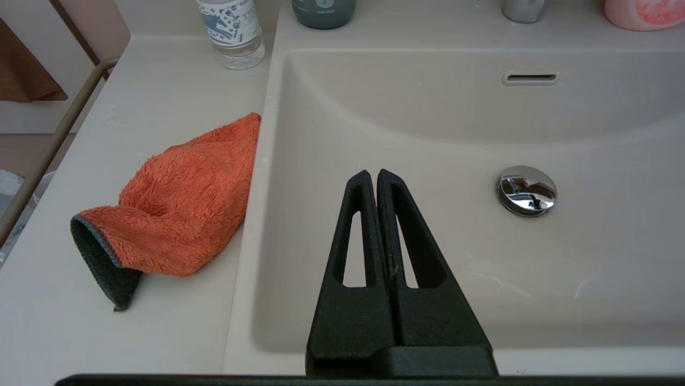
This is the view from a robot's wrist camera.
> Compute the norm of the vector from pixel (440, 31) to pixel (486, 34). I need it in centimetres. Just the number.
6.0
> Compute the norm of the vector from pixel (683, 98) to pixel (282, 153). I need it in centimetres. Just the number.
53.4
> Compute the norm of the vector from pixel (517, 355) to pixel (376, 29). I need it in centimetres. Just the number.
41.1
> How far away from the viewer does pixel (486, 34) sit? I need it in centimetres. Just the number.
44.7
> Compared with pixel (440, 31), is pixel (613, 292) farther from the camera? Reply YES or NO.
NO
